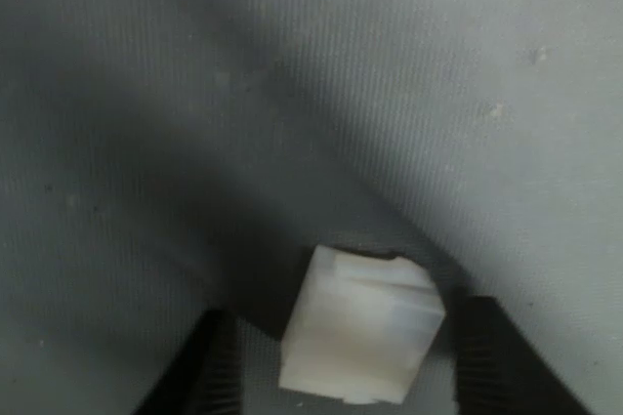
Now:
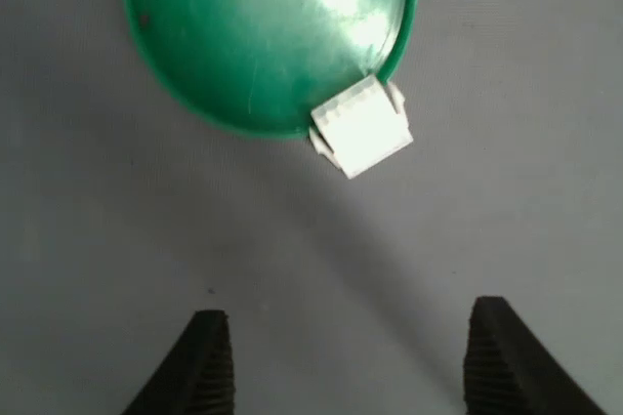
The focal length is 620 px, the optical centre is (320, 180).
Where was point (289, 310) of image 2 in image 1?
out of view
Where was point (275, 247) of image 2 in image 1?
out of view
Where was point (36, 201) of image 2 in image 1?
out of view
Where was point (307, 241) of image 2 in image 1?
out of view
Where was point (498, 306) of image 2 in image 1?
on the gripper
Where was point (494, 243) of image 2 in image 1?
out of view
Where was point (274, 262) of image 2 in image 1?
out of view
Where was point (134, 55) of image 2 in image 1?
out of view
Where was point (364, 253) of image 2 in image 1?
out of view
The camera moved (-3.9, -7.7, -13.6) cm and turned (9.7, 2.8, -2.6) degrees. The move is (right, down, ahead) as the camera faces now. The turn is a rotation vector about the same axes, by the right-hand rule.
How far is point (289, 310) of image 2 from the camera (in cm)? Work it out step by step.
Same point in image 1: out of view, so can't triangulate
Estimated depth ≈ 21.7 cm
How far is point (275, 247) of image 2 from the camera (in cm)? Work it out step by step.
Same point in image 1: out of view, so can't triangulate
Estimated depth ≈ 21.1 cm
